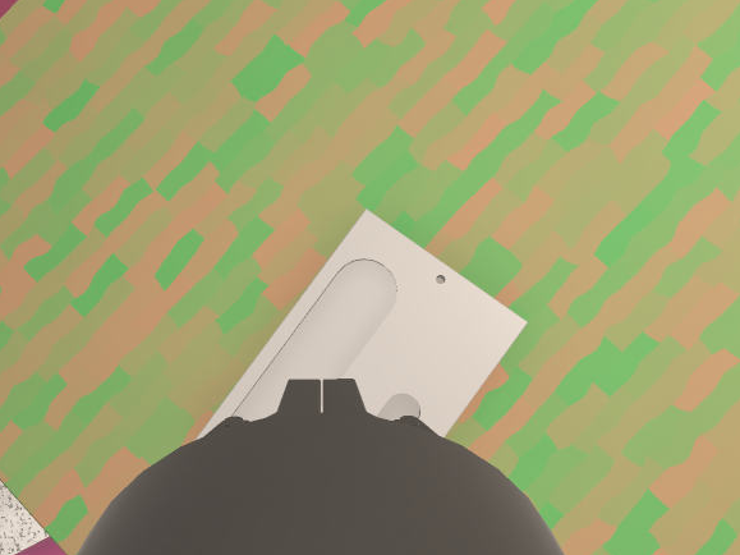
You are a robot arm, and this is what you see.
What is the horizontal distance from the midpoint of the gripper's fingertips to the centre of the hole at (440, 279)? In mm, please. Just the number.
72
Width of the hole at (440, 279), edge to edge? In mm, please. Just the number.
5
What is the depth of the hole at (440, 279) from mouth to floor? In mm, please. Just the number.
9
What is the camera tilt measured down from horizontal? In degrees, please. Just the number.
82
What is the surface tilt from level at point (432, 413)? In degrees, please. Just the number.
0
